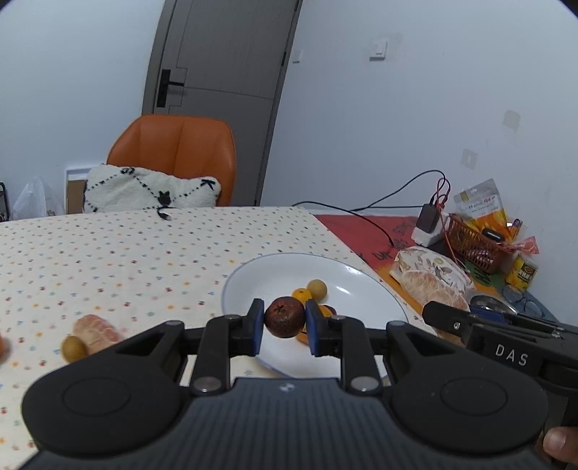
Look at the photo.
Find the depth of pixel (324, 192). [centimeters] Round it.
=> Looks like 132 cm.
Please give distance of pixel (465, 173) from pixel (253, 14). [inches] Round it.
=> Straight line: 60 in.
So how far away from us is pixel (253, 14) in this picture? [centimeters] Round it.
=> Roughly 123 cm.
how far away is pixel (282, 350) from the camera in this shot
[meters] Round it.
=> Its depth is about 0.25 m.
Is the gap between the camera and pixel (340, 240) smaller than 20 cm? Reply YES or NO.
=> NO
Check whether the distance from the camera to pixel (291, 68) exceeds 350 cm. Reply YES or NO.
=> NO
